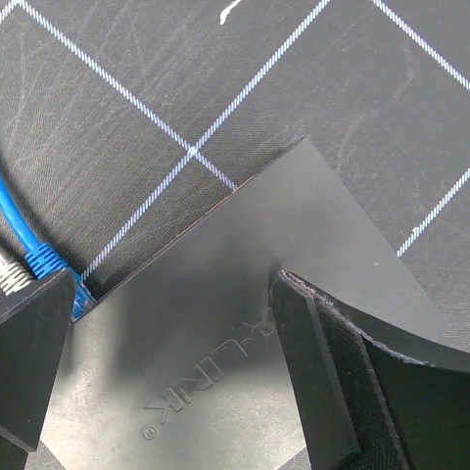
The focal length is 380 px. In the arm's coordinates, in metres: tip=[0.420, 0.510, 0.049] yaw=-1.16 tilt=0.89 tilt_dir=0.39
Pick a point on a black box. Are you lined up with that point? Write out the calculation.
Black box: at (256, 225)
Where the gripper would land if lowered straight down: (171, 280)
Error right in the picture: about 0.032 m
Error up in the picture: about 0.021 m
Picture right, in the arm's axes = (cos(yaw), sin(yaw)) = (cos(-1.16), sin(-1.16)) = (0.399, -0.917)
Picture up, in the arm's axes = (-sin(yaw), cos(yaw)) = (0.917, 0.399)
Move = error right * picture right + error up * picture up = 0.032 * (0.399, -0.917) + 0.021 * (0.917, 0.399) = (0.032, -0.021) m
New position = tip + move = (0.420, 0.510) + (0.032, -0.021) = (0.452, 0.489) m
Length of the move = sqrt(0.032^2 + (-0.021)^2) = 0.038 m
Lined up (within 0.02 m)? 0.038 >= 0.02, so no
